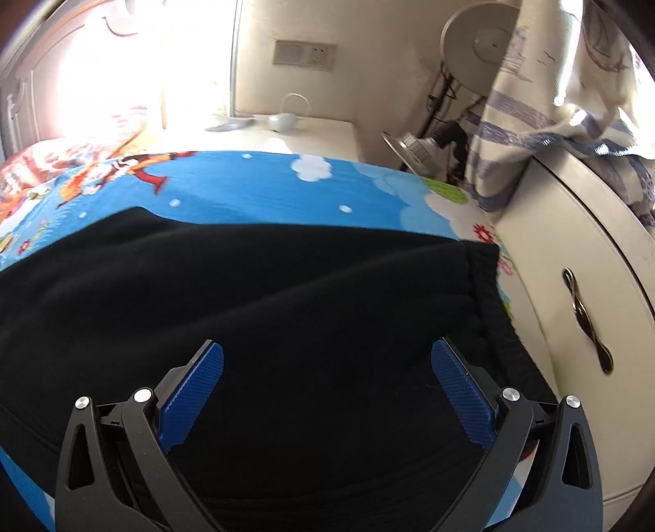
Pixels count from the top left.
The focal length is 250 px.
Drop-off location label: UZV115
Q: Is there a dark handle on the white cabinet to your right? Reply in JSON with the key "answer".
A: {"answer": "yes"}
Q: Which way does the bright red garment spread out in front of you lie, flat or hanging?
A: The garment spread out in front of you is black, not red, and it lies flat.
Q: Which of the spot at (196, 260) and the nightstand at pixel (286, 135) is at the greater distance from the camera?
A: nightstand at pixel (286, 135)
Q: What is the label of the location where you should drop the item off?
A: UZV115
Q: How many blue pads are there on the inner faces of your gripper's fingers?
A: Two blue pads
